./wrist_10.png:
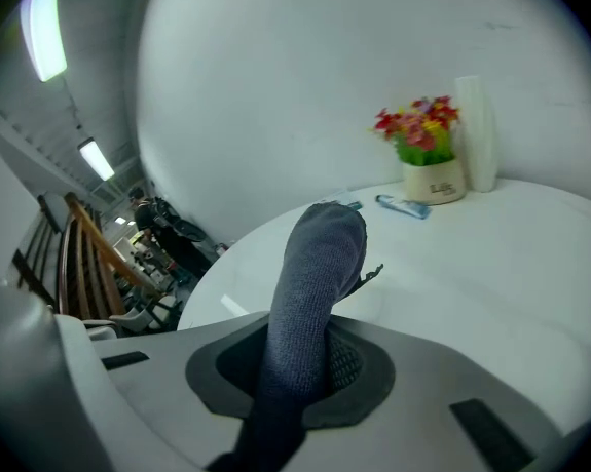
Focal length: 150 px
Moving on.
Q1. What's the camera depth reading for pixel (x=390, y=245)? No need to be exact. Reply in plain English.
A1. 233mm from the camera.

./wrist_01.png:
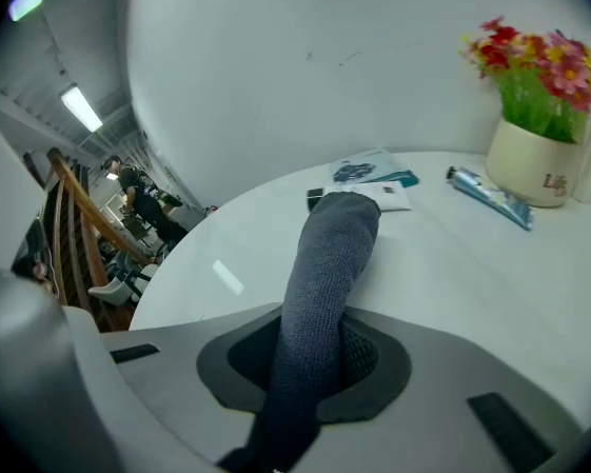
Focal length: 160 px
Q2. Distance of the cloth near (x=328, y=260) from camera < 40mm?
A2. no

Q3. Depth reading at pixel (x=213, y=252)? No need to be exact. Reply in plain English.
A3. Looks like 273mm.

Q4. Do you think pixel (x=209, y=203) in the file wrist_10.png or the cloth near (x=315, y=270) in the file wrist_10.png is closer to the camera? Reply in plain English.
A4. The cloth near (x=315, y=270) in the file wrist_10.png.

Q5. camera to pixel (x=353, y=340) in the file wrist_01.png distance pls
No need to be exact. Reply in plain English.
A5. Depth: 66mm.

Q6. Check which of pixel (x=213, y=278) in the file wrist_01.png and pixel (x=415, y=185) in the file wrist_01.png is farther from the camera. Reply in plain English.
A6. Pixel (x=213, y=278) in the file wrist_01.png lies farther out.

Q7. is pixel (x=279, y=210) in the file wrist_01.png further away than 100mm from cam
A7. yes

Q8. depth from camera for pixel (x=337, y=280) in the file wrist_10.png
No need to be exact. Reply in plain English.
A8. About 89mm from the camera.

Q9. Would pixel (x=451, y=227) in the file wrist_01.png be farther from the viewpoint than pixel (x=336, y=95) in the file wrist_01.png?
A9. no

